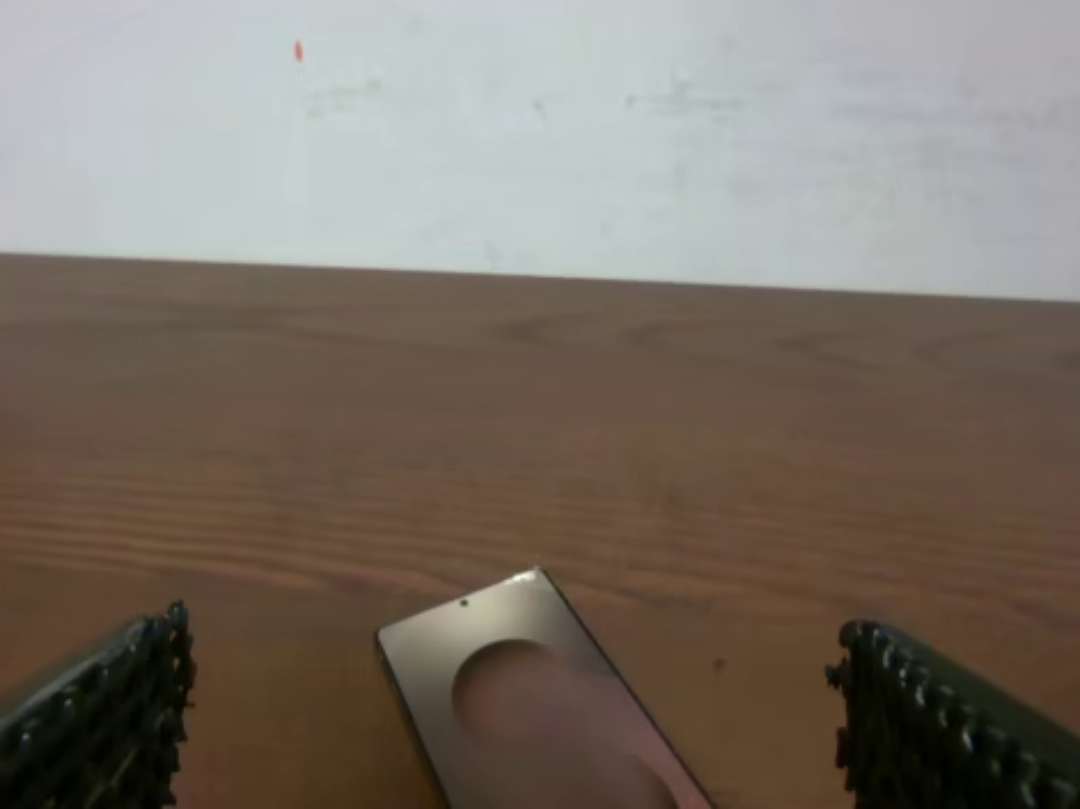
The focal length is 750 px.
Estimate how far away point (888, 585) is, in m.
0.333
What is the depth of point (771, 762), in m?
0.260
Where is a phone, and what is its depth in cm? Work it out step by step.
Position in the image: (535, 729)
Opposite edges: (430, 767), (624, 684)
Size in the image = √((624 − 430)² + (767 − 684)²) = 211 px
True size ≈ 7.4 cm
Distance from the camera = focal length × true size ÷ size in the image = 750 × 7.4 ÷ 211 = 26.3 cm
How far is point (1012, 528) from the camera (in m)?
0.370
